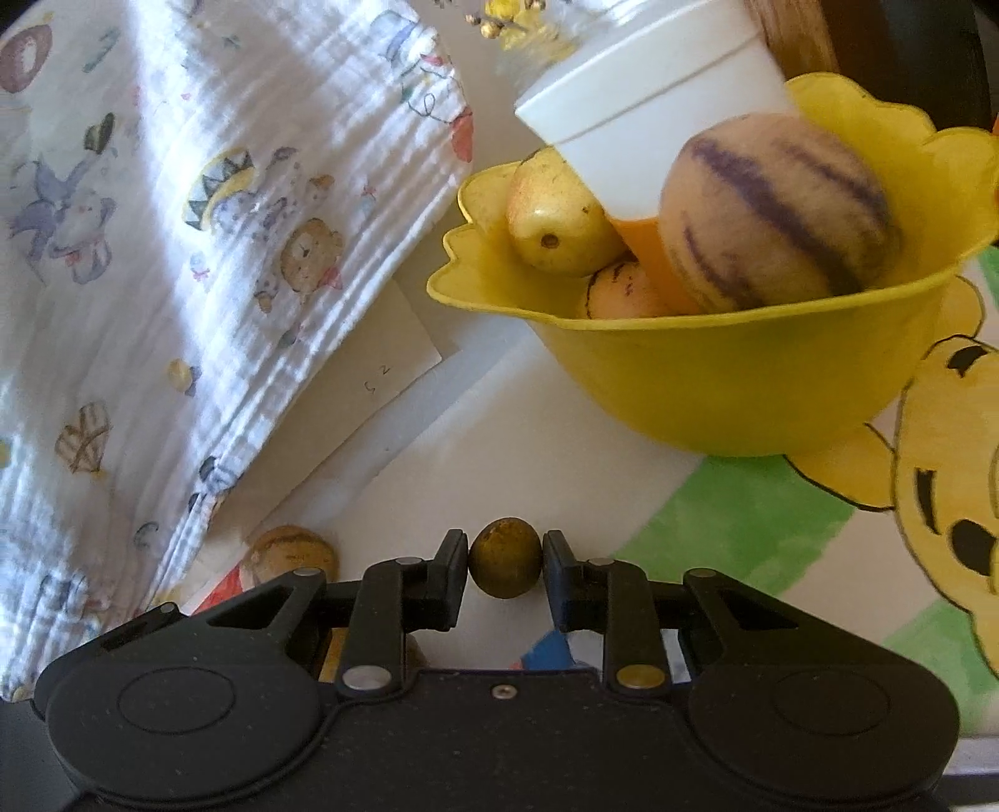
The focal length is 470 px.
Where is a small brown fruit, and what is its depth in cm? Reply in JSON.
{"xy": [504, 556], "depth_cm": 12.9}
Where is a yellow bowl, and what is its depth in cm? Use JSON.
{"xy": [785, 379], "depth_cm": 9.7}
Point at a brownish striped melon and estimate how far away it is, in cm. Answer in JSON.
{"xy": [772, 212], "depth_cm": 6.4}
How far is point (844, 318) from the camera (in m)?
0.07
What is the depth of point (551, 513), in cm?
18.9
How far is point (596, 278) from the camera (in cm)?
18.4
